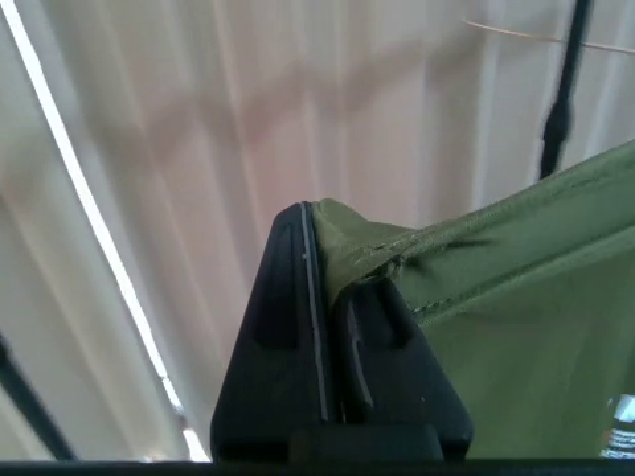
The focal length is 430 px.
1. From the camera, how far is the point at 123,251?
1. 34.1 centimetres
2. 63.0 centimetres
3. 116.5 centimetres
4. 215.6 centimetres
2. 63.0 centimetres
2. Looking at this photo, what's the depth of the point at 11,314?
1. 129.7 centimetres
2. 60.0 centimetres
2. 60.0 centimetres
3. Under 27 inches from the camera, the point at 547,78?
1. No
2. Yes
1. No
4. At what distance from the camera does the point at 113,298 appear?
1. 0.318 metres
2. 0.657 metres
2. 0.657 metres
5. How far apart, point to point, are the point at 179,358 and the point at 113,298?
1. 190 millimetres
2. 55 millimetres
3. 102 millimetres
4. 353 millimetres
1. 190 millimetres
